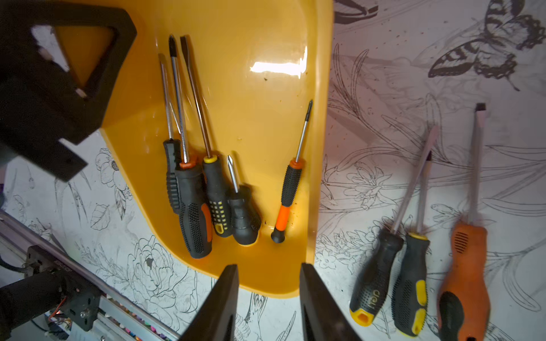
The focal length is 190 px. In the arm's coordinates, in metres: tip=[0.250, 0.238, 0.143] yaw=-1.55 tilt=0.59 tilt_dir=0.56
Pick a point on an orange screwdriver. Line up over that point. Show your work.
Orange screwdriver: at (288, 189)
Where the gripper would land: (303, 223)
Gap right in the picture ≈ -0.010 m
Gap up in the picture ≈ 0.034 m
Picture right, in the arm's axes = (cos(yaw), sin(yaw)) = (cos(-1.55), sin(-1.55)) = (0.021, -1.000)
Picture up, in the arm's axes = (-sin(yaw), cos(yaw)) = (1.000, 0.021)
Move = gap right × picture right + gap up × picture up = -0.010 × (0.021, -1.000) + 0.034 × (1.000, 0.021) = (0.034, 0.011) m
Target = tip + move = (0.250, 0.238) + (0.034, 0.011) = (0.284, 0.249) m
Length of the move = √(0.034² + 0.011²) = 0.036 m
Lined up before the move (within 0.02 m)? 0.036 ≥ 0.02, so no
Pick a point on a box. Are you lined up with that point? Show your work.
Box: at (266, 38)
Where the gripper would land: (303, 223)
Gap right in the picture ≈ -0.017 m
Gap up in the picture ≈ 0.139 m
Picture right, in the arm's axes = (cos(yaw), sin(yaw)) = (cos(-1.55), sin(-1.55)) = (0.021, -1.000)
Picture up, in the arm's axes = (-sin(yaw), cos(yaw)) = (1.000, 0.021)
Move = gap right × picture right + gap up × picture up = -0.017 × (0.021, -1.000) + 0.139 × (1.000, 0.021) = (0.139, 0.020) m
Target = tip + move = (0.250, 0.238) + (0.139, 0.020) = (0.389, 0.258) m
Length of the move = √(0.139² + 0.020²) = 0.140 m
Lined up (within 0.02 m)? 0.140 ≥ 0.02, so no
